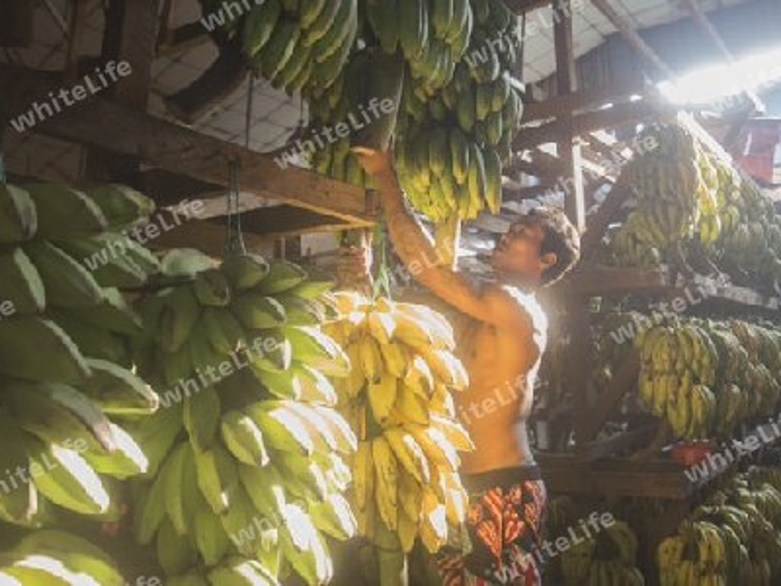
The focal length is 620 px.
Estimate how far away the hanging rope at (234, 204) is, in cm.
127.1
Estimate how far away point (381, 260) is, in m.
1.682
